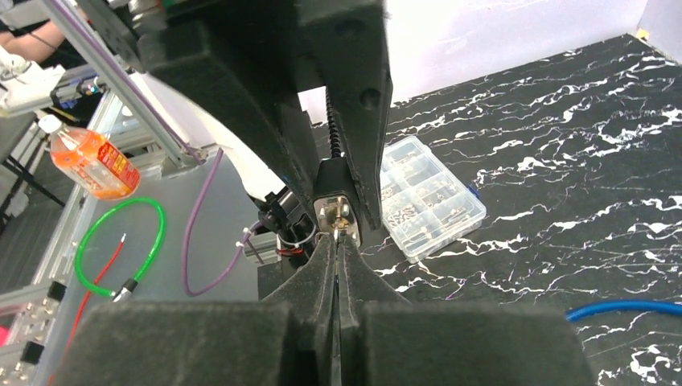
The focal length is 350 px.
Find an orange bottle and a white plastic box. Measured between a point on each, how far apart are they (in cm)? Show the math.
Orange bottle: pixel (91, 161), depth ≈ 66.7 cm
White plastic box: pixel (434, 211), depth ≈ 52.1 cm
Difference across the image ≈ 62.9 cm
Depth difference = 66.7 - 52.1 = 14.6 cm
Straight-line distance = √(difference across the image² + depth difference²) = √(62.9² + 14.6²) = 64.6 cm
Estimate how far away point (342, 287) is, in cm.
8.8
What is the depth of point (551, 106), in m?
0.65
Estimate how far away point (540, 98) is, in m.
0.67
